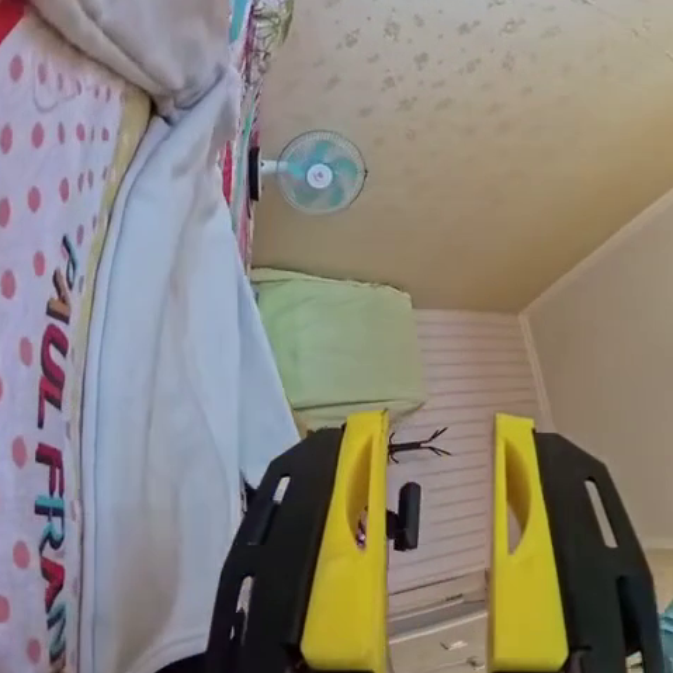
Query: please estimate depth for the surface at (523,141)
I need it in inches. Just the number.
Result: 62
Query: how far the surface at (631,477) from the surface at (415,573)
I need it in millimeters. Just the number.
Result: 1575
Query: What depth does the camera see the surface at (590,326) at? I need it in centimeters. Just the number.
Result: 236
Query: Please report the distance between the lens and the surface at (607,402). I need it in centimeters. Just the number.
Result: 217
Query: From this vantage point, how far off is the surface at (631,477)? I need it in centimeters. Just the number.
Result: 191
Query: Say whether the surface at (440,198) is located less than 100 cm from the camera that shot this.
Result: no
